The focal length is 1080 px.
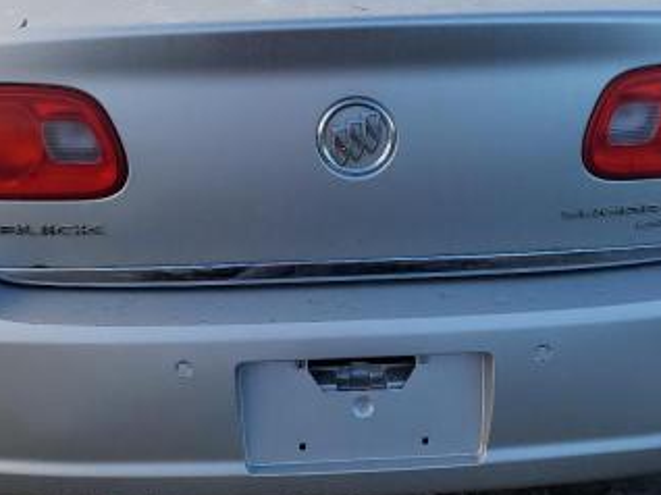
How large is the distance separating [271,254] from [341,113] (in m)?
0.27

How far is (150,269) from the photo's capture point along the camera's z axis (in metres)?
1.84

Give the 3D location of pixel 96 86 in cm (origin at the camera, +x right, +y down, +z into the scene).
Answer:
(-39, -27, 178)

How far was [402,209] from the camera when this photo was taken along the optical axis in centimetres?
181

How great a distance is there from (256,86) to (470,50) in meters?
0.36

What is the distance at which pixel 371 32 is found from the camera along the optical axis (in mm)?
1765

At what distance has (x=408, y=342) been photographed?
1.81 metres

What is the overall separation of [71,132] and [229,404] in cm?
53

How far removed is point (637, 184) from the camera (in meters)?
1.86

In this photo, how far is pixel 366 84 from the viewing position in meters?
1.76

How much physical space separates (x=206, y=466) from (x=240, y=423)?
0.11 metres

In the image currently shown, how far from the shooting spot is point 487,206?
1827mm

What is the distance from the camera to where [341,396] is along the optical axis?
1861 mm

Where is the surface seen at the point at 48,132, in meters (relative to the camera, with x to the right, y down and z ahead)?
(-0.47, -0.19, 1.80)

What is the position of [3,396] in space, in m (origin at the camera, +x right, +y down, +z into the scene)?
(-0.55, 0.25, 1.85)

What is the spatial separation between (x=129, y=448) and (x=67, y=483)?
14 cm

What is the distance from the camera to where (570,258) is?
1873 millimetres

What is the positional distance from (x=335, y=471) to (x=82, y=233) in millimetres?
596
